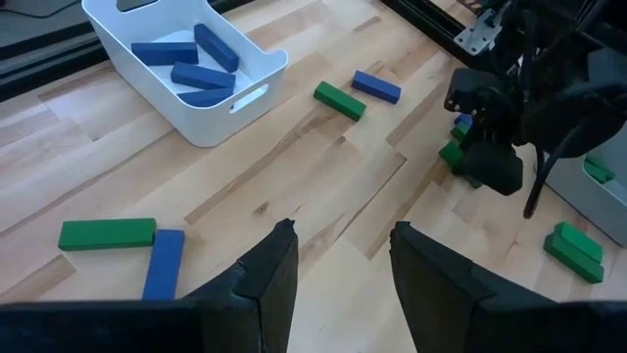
- If the end effector travels 0.1 m straight along where it's pointed, does it stop short of the white bin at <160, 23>?
= yes
- Need to know: does aligning with the white bin require a leftward move of the jaws?
= yes
- Is the green block at <103, 233> found on the right side of the jaws from the camera's view?
= no
- Do the fingers need to come up or go down in the wrist cam's view to aim at the white bin?
= up
- What two moves in the plane normal to the approach direction would put the TCP in line with the blue block at <160, 288>? Answer in metres. Positive means left and up.
= (0.148, -0.129)
